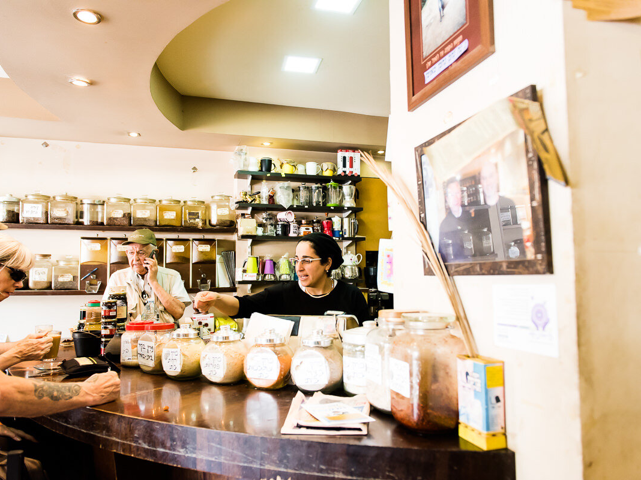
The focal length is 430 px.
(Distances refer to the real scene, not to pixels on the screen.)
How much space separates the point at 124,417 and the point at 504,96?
49.4 inches

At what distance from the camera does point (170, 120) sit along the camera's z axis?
3.77m

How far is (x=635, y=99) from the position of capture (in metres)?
0.87

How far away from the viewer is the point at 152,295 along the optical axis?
3648 mm

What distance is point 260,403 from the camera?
125cm

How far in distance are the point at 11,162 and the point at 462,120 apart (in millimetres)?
4631

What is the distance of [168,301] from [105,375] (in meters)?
2.28

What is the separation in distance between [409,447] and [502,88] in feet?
2.70

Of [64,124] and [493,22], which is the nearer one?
[493,22]

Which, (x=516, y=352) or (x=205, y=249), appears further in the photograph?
(x=205, y=249)

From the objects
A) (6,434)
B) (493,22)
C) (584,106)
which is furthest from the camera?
(6,434)

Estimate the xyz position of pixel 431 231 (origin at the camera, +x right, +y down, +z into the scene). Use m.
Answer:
(0.30, -0.02, 1.18)

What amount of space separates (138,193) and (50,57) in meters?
1.98

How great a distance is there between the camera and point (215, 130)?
4.13 metres

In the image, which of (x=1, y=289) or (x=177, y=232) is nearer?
(x=1, y=289)

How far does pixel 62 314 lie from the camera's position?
165 inches

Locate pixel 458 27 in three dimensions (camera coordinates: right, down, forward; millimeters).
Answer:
(357, -548, 1109)

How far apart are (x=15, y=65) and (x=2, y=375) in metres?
2.32

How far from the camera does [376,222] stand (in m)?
4.87

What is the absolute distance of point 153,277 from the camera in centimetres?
357

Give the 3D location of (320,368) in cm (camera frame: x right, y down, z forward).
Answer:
(0, 39, 129)

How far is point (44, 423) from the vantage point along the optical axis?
4.64 ft

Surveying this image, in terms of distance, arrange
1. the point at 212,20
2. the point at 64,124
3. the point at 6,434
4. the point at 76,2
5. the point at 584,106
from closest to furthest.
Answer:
the point at 584,106 → the point at 6,434 → the point at 76,2 → the point at 212,20 → the point at 64,124
